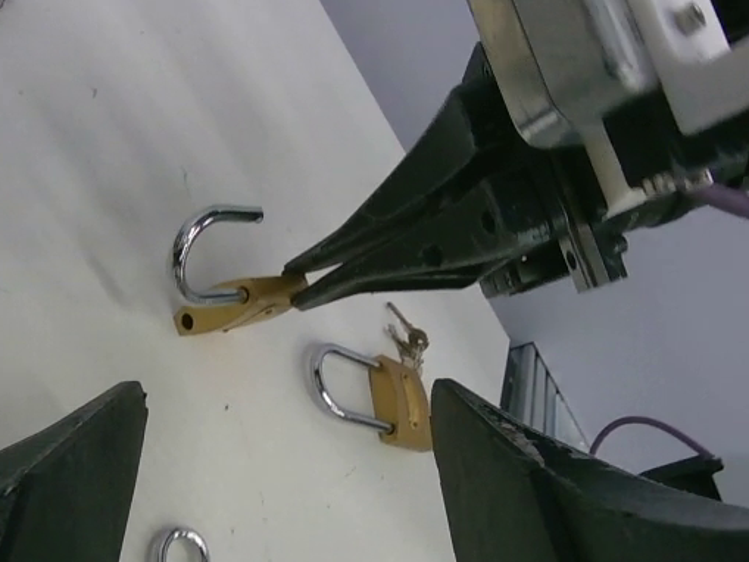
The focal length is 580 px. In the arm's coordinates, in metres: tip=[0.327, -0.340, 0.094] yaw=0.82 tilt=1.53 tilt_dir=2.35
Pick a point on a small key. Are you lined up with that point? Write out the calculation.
Small key: at (411, 347)
Spot straight below the gripper: (97, 475)
Offset right in the image ≈ 0.223 m
Offset up in the image ≈ 0.158 m
Image right, in the arm's axes = (cos(yaw), sin(yaw)) = (cos(0.82), sin(0.82)) = (0.682, 0.731)
Image up, in the arm's axes = (-sin(yaw), cos(yaw)) = (-0.731, 0.682)
Move = offset right × image right + offset up × image up = 0.223 × (0.682, 0.731) + 0.158 × (-0.731, 0.682) = (0.037, 0.271) m
New position = tip + move = (0.327, -0.340) + (0.037, 0.271) = (0.364, -0.069) m
Length of the move = √(0.037² + 0.271²) = 0.274 m
Lined up (within 0.02 m)? 0.274 ≥ 0.02, so no
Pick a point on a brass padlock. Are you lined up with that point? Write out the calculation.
Brass padlock: at (398, 395)
Spot straight below the gripper: (97, 475)
Offset right in the image ≈ 0.181 m
Offset up in the image ≈ 0.099 m
Image right, in the arm's axes = (cos(yaw), sin(yaw)) = (cos(0.82), sin(0.82)) = (0.682, 0.731)
Image up, in the arm's axes = (-sin(yaw), cos(yaw)) = (-0.731, 0.682)
Move = offset right × image right + offset up × image up = 0.181 × (0.682, 0.731) + 0.099 × (-0.731, 0.682) = (0.051, 0.200) m
New position = tip + move = (0.327, -0.340) + (0.051, 0.200) = (0.378, -0.140) m
Length of the move = √(0.051² + 0.200²) = 0.206 m
Lined up (within 0.02 m)? 0.206 ≥ 0.02, so no
